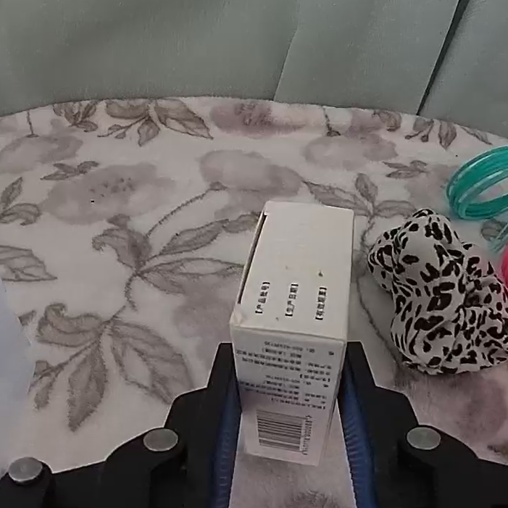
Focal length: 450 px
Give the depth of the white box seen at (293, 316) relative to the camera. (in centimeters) About 9.0 cm
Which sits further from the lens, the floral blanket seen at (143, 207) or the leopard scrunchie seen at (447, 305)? The floral blanket
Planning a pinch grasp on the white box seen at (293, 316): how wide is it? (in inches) About 0.9 in
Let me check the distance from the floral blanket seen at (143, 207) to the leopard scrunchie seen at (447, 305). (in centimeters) About 16.2 cm
